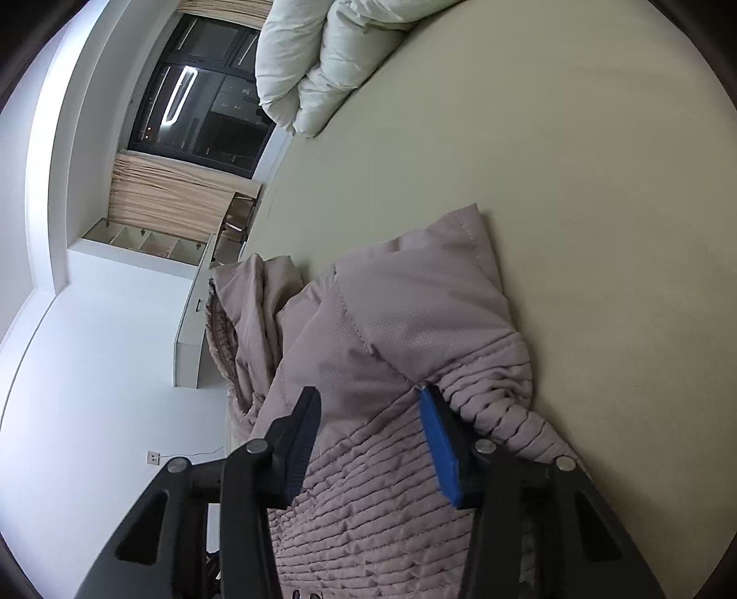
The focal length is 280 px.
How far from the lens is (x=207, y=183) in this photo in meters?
2.349

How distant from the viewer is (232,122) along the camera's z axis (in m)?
2.193

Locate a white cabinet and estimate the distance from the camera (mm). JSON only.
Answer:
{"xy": [189, 332], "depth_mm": 1662}

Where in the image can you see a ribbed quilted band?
(369, 507)

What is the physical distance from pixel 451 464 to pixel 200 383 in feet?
7.779

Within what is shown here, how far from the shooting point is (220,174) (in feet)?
7.730

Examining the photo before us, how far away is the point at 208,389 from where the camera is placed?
6.397ft

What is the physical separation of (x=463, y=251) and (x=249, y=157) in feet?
10.591

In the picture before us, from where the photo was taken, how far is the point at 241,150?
2.430 metres

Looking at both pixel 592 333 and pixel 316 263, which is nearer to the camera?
pixel 592 333

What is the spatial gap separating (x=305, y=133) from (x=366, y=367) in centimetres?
73.4

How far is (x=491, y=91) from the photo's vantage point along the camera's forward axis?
0.162 metres

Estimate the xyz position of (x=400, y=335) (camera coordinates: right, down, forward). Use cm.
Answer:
(1.3, 0.7, 12.0)

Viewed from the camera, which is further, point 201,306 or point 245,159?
point 245,159

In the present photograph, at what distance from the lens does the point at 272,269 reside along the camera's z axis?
13.94 inches

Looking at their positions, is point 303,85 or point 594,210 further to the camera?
point 303,85

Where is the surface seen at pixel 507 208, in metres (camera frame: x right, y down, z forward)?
(0.079, -0.063, 0.140)

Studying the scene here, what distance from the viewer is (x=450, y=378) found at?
0.111 meters

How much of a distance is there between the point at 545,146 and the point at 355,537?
9.31 inches

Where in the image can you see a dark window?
[207, 106]
